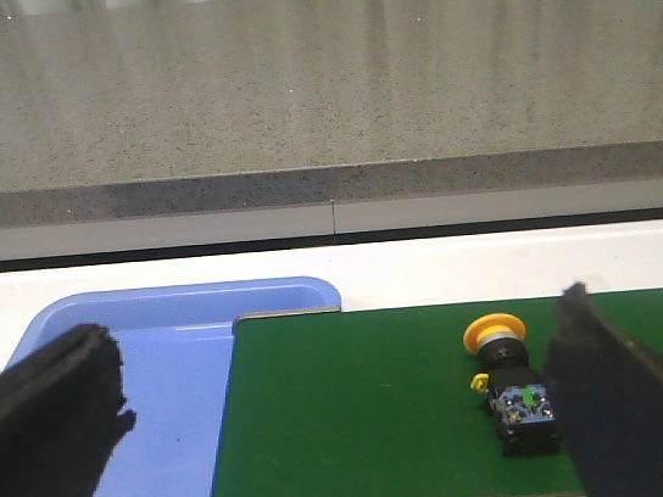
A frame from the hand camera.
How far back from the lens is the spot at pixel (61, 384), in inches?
3.3 in.
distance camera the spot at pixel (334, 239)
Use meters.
It's about 0.625 m away.
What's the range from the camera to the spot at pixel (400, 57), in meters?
Approximately 0.782 m.
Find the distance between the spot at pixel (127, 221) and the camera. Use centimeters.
59.3 cm or so.
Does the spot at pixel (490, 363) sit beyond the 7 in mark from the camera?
Yes
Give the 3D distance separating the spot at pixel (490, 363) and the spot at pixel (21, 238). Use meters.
Estimated: 0.474 m.
